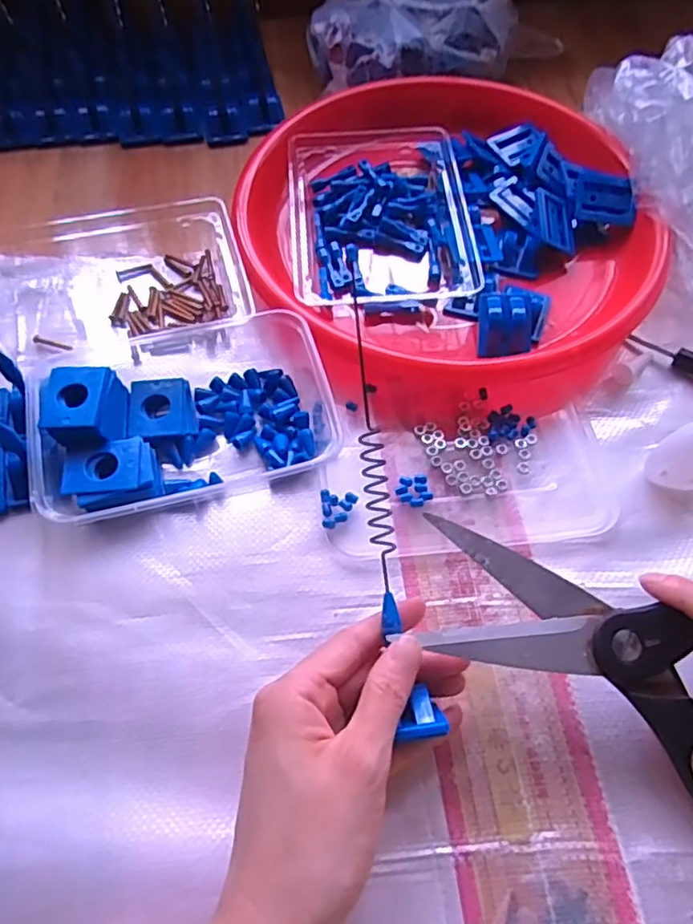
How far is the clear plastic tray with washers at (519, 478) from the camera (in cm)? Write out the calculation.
Edge pixels: (320, 487), (612, 483)
Real span ≈ 17.3 cm
Apparent span = √((612 − 320)² + (487 − 483)²) = 292 px
Focal length ≈ 630 px
Distance = focal length × real span ÷ apparent span = 630 × 17.3 ÷ 292 = 37.3 cm
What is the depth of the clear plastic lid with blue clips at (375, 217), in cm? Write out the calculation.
Edge pixels: (289, 221), (472, 221)
Real span ≈ 13.3 cm
Apparent span = 472 − 289 = 183 px
Distance = focal length × real span ÷ apparent span = 630 × 13.3 ÷ 183 = 45.8 cm
